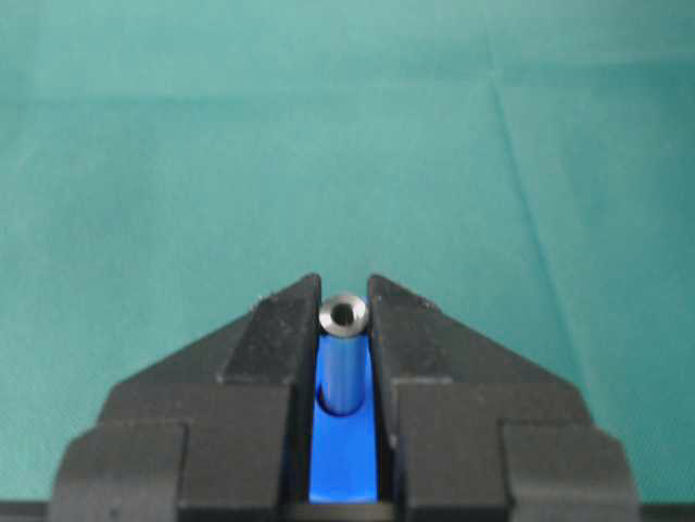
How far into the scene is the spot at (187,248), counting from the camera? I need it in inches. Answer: 11.0 inches
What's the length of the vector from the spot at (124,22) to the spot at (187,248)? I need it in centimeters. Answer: 14.0 centimeters
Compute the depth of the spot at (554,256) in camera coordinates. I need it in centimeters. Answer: 28.1 centimeters
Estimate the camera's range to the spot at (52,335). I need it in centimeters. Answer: 25.7 centimeters
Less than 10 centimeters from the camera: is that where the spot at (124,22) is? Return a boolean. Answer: False
